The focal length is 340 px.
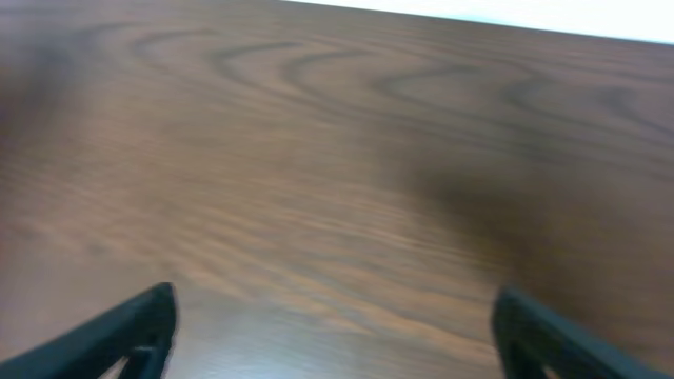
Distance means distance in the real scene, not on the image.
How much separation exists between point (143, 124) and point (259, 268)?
0.716 ft

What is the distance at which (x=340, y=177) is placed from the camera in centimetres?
33.5

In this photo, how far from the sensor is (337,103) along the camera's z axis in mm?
365

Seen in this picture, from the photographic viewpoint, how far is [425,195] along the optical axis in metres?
0.320

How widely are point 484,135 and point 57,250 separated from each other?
441 millimetres

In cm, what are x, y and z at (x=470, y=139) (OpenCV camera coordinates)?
(13.4, -4.8, 33.4)

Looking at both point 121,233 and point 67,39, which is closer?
point 121,233

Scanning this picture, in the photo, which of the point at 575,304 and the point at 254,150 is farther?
the point at 254,150

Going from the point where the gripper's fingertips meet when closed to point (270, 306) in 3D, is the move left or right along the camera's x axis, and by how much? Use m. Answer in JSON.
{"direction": "left", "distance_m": 0.056}

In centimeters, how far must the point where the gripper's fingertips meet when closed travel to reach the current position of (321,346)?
21.3

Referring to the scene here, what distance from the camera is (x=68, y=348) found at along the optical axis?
6.0cm

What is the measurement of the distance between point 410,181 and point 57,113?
417 millimetres

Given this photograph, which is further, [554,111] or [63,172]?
[63,172]

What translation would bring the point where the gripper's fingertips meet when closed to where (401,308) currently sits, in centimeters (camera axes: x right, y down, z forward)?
(5.7, 6.7, 19.3)

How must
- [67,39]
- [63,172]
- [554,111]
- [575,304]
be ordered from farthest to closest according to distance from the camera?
[67,39] > [63,172] > [554,111] > [575,304]

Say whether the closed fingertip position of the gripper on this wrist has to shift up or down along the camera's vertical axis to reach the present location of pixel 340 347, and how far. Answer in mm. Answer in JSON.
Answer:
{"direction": "down", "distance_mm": 98}

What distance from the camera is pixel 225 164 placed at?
13.94 inches

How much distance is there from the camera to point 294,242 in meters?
0.318

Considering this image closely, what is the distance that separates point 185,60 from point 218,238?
22.8 centimetres

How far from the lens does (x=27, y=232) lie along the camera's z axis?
1.147 feet

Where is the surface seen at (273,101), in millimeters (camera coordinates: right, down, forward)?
(-66, -95, 375)

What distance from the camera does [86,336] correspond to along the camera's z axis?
6.4 centimetres

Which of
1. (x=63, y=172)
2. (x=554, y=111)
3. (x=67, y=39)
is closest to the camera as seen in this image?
(x=554, y=111)

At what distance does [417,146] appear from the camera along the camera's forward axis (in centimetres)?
33.8

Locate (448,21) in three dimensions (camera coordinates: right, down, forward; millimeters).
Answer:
(130, -190, 386)

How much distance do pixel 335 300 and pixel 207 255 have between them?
0.127m
